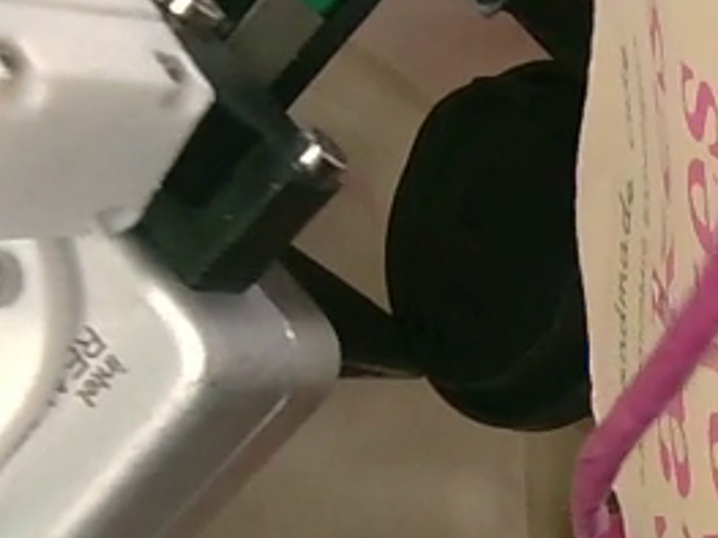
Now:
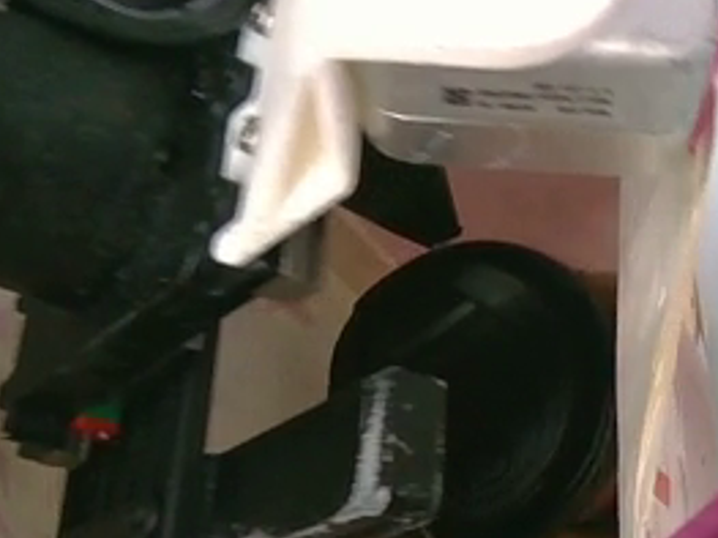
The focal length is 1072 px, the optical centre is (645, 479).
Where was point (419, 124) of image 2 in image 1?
moved
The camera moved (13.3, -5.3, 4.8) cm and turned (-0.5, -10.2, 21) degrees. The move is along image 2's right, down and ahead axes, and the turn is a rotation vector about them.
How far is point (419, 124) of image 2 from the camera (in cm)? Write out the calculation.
Match in image 1: it moved, so can't triangulate
Depth ≈ 13.0 cm
